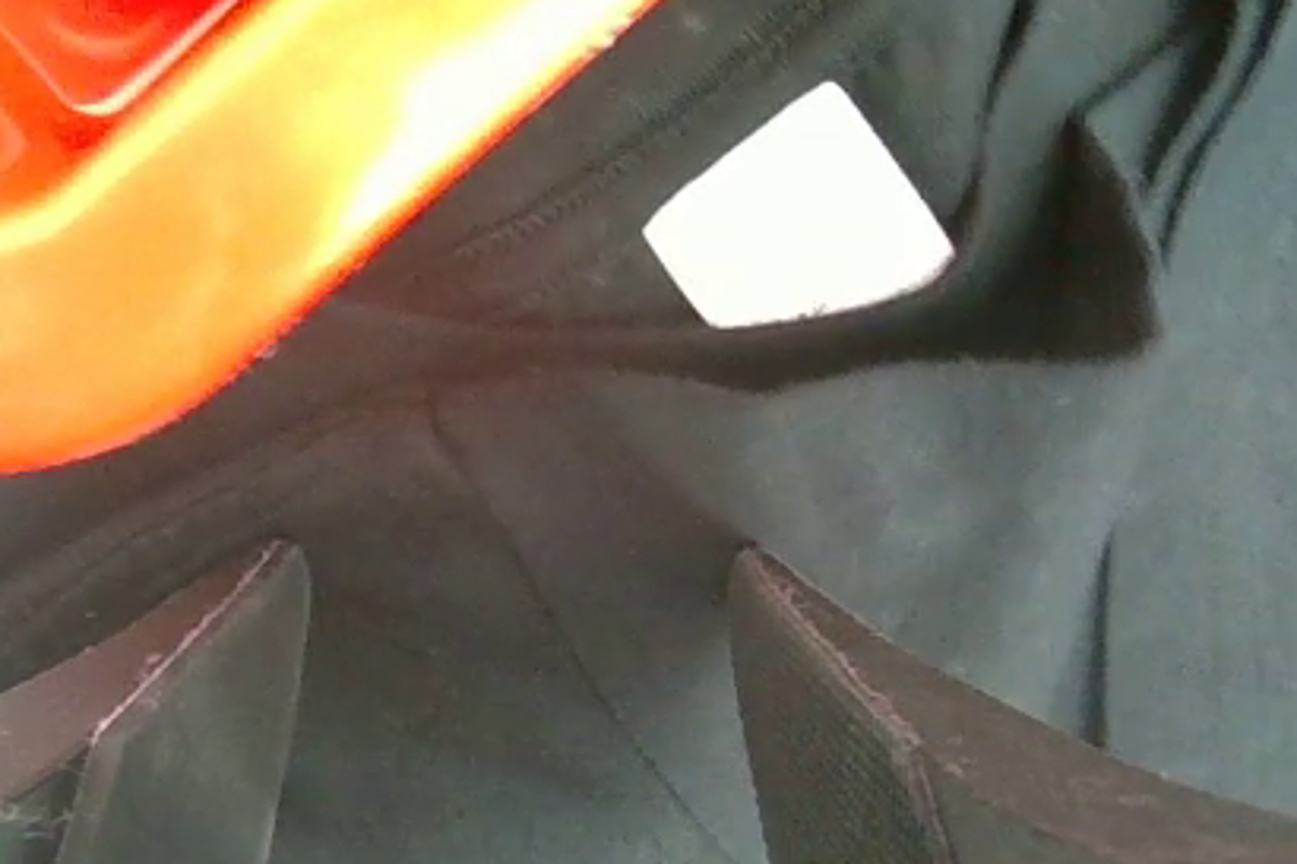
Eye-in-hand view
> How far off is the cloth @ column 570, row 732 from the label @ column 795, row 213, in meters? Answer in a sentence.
A straight line from the label @ column 795, row 213 to the cloth @ column 570, row 732 would be 0.071 m long.
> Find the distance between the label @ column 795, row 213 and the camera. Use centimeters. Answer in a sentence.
From the viewpoint of this photo, the label @ column 795, row 213 is 15.2 cm away.
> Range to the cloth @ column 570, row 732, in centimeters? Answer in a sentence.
The z-distance from the camera to the cloth @ column 570, row 732 is 15.9 cm.
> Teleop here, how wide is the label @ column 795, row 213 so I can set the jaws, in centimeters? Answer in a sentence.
The true width of the label @ column 795, row 213 is 3.1 cm.
